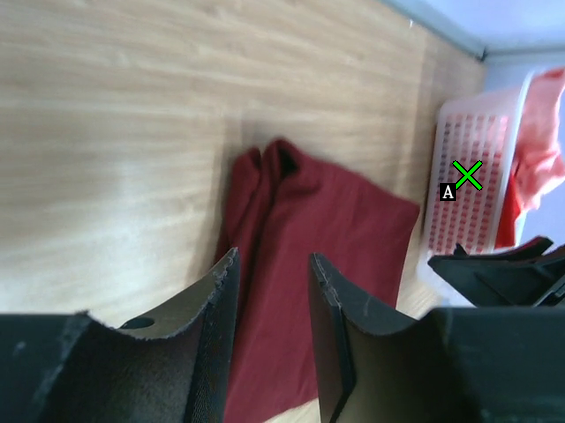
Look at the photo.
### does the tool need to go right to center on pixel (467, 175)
yes

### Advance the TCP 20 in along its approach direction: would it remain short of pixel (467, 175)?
no

